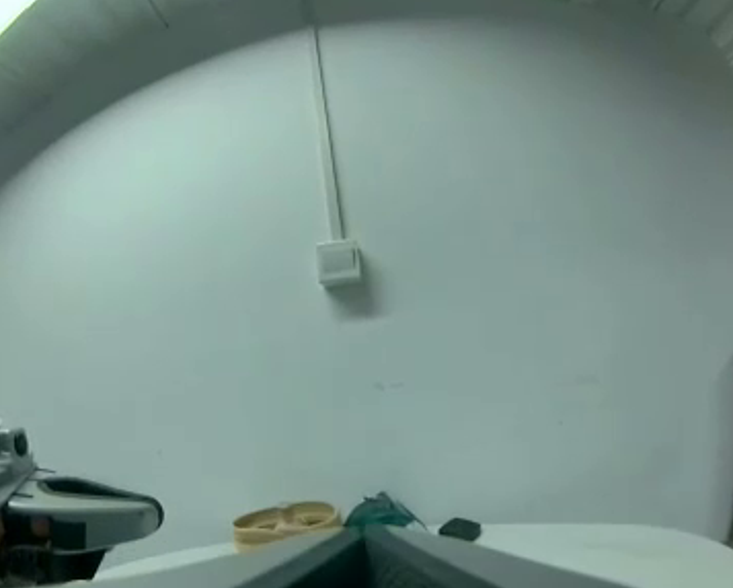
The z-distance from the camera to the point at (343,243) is 25.8 in.
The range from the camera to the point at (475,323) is 25.4 in.
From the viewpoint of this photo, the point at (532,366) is 24.2 in away.
